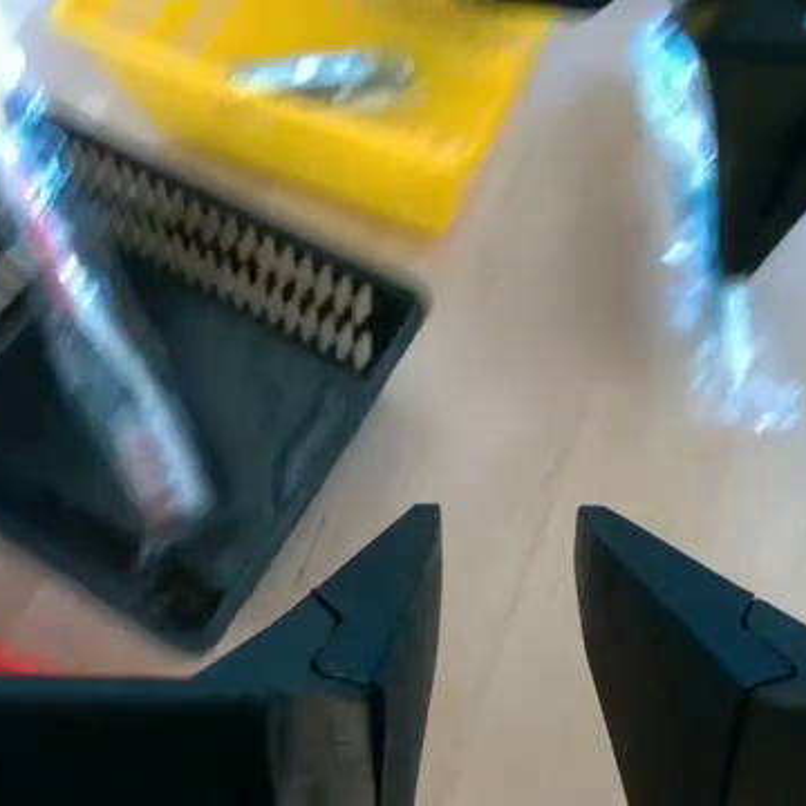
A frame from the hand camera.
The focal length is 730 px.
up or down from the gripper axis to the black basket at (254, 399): down
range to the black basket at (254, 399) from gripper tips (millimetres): 155
